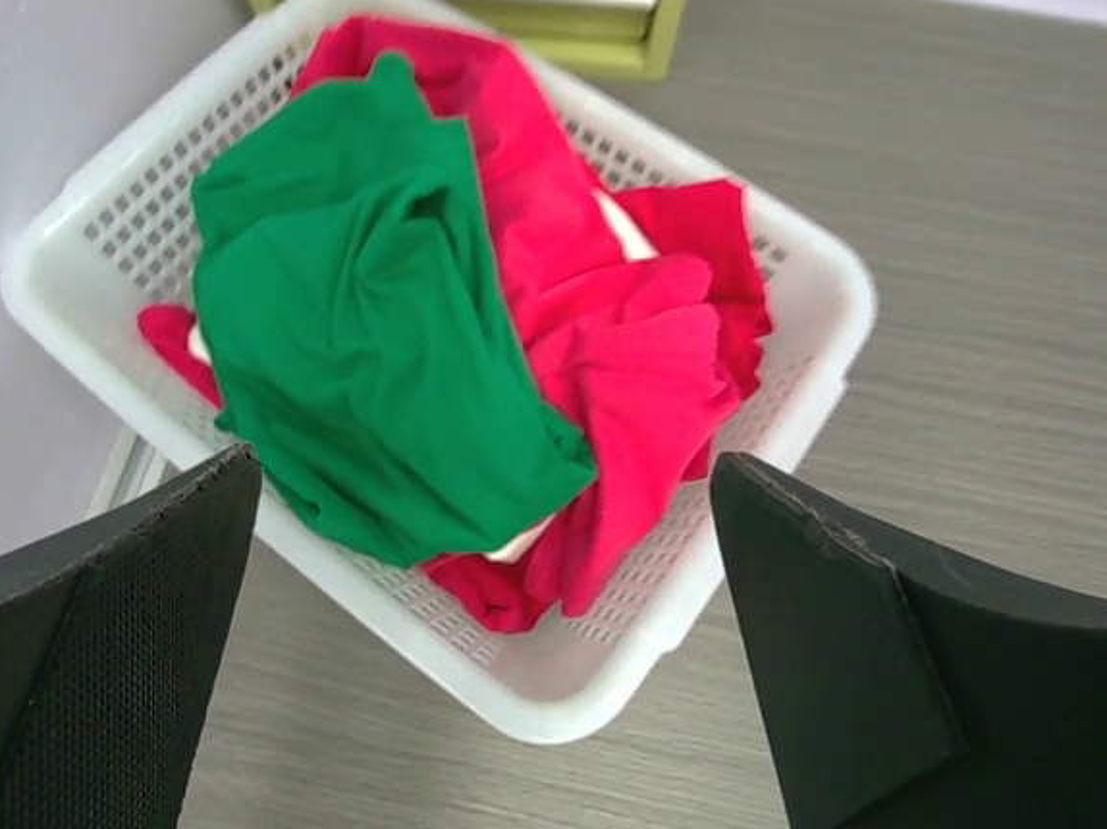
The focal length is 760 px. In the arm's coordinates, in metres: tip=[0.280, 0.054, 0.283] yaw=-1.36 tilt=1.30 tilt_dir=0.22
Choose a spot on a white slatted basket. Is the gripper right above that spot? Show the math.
White slatted basket: pixel (566, 685)
Going straight down, the gripper lands at: (500, 605)
Error right in the image ≈ 0.026 m
Error up in the image ≈ -0.035 m
Image right, in the arm's axes = (cos(yaw), sin(yaw)) = (cos(-1.36), sin(-1.36)) = (0.209, -0.978)
Image up, in the arm's axes = (-sin(yaw), cos(yaw)) = (0.978, 0.209)
Move = error right * image right + error up * image up = 0.026 * (0.209, -0.978) + (-0.035) * (0.978, 0.209) = (-0.029, -0.033) m
Goal = tip + move = (0.280, 0.054) + (-0.029, -0.033) = (0.251, 0.021) m
Distance to move = sqrt((-0.029)^2 + (-0.033)^2) = 0.044 m
Lined up (within 0.02 m)? 0.044 >= 0.02, so no
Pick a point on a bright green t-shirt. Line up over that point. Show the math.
Bright green t-shirt: pixel (373, 326)
Going straight down, the gripper lands at: (500, 605)
Error right in the image ≈ -0.052 m
Error up in the image ≈ 0.100 m
Image right, in the arm's axes = (cos(yaw), sin(yaw)) = (cos(-1.36), sin(-1.36)) = (0.209, -0.978)
Image up, in the arm's axes = (-sin(yaw), cos(yaw)) = (0.978, 0.209)
Move = error right * image right + error up * image up = -0.052 * (0.209, -0.978) + 0.100 * (0.978, 0.209) = (0.087, 0.072) m
Goal = tip + move = (0.280, 0.054) + (0.087, 0.072) = (0.367, 0.126) m
Distance to move = sqrt(0.087^2 + 0.072^2) = 0.113 m
Lined up already (within 0.02 m)? 0.113 >= 0.02, so no
